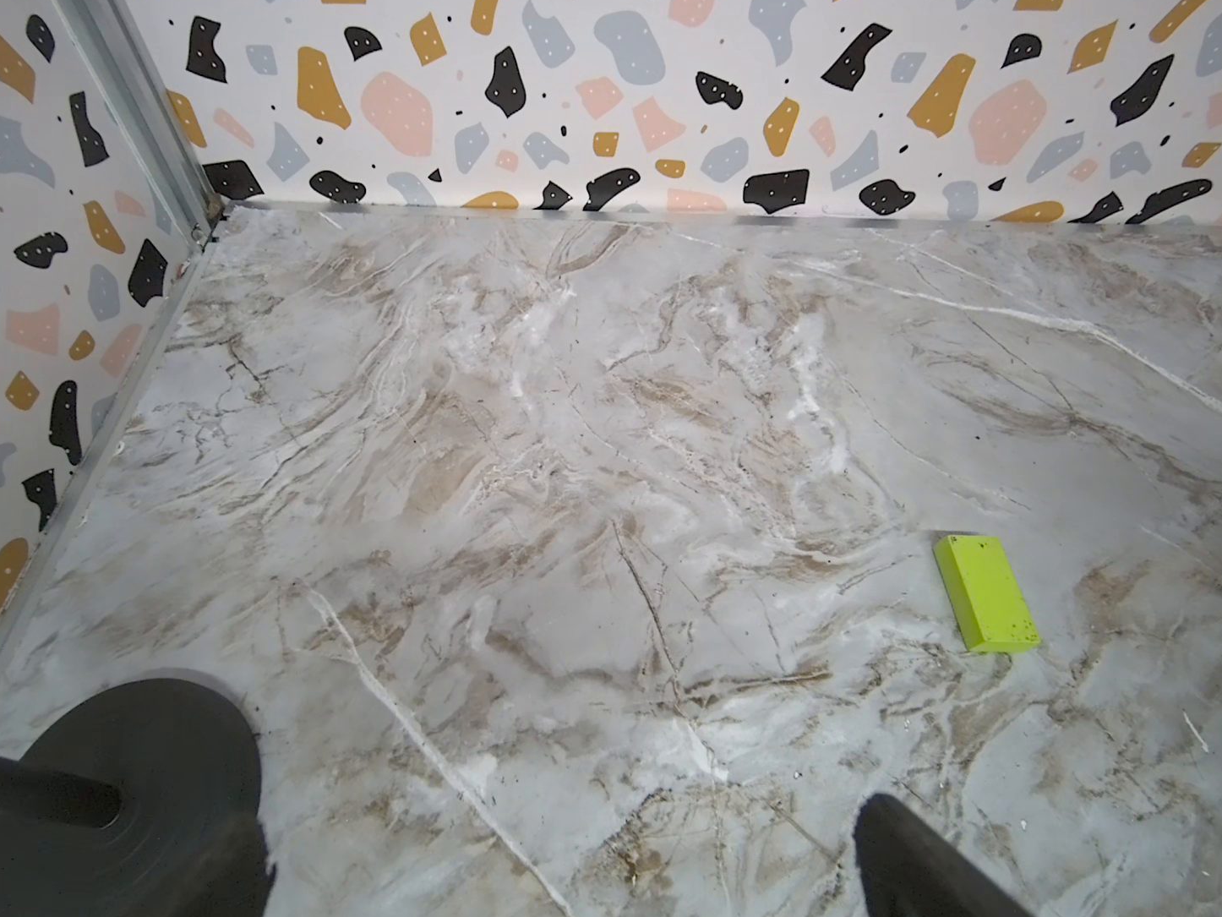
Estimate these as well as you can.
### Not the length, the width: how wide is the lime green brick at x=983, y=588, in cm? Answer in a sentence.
Edge to edge, the lime green brick at x=983, y=588 spans 3.7 centimetres.

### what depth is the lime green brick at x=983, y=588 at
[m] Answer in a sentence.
The camera is separated from the lime green brick at x=983, y=588 by 0.303 metres.

